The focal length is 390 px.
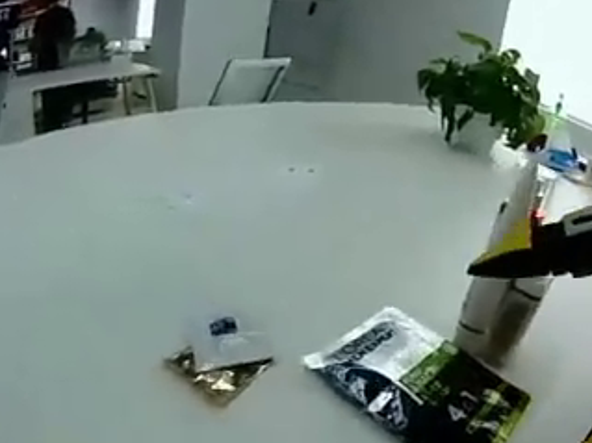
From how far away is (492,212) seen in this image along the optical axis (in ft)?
2.06

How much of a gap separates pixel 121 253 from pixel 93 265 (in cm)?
3.7

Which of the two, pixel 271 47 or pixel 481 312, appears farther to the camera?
pixel 271 47

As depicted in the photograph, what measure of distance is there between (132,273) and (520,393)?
0.38 meters

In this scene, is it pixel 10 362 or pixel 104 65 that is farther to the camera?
pixel 104 65

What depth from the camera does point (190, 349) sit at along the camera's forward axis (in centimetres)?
29.2

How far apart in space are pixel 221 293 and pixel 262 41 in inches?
118.49

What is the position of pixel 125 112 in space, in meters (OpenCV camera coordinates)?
(-1.444, -0.952, 3.008)

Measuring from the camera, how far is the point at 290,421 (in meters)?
0.24

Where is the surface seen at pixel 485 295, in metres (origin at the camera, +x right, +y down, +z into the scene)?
(0.148, 0.056, 0.277)

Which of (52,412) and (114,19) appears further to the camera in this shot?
(114,19)

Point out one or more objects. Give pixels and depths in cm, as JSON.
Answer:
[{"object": "broad white bench", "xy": [110, 260], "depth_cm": 39.1}]

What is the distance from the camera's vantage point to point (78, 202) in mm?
508

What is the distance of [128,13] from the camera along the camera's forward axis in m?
4.88

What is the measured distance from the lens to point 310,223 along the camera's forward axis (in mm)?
505

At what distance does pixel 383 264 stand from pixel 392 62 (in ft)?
8.97

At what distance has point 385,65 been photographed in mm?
2820

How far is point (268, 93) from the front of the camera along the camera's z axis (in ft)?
5.11
